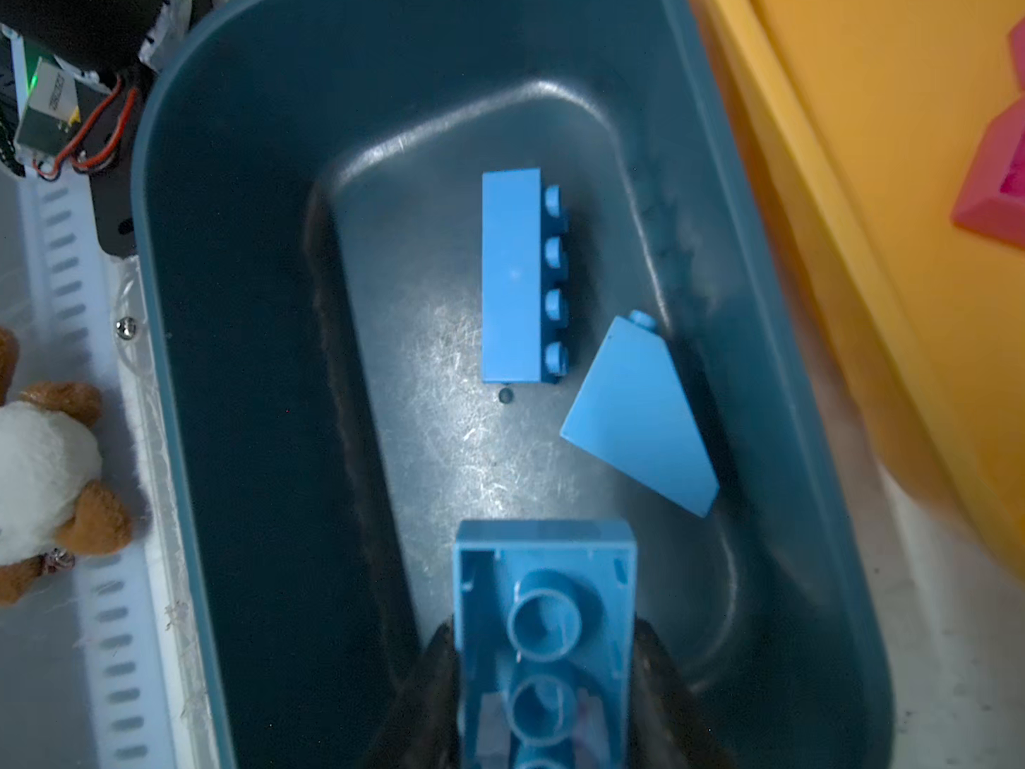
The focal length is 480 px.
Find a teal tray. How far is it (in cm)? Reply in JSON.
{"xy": [221, 396], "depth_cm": 14.8}
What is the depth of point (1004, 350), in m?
0.152
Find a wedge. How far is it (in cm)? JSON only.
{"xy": [639, 426], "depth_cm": 14.0}
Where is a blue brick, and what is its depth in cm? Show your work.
Position in the image: (544, 565)
Edge pixels: (458, 662), (632, 662)
Span in the image = 632 - 458 = 174 px
Physical span ≈ 3.0 cm
Depth = focal length · physical span / span in the image = 480 · 3.0 / 174 = 8.3 cm
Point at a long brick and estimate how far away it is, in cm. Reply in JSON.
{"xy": [514, 271], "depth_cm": 15.0}
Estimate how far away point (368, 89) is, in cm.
17.3
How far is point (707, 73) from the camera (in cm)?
11.1
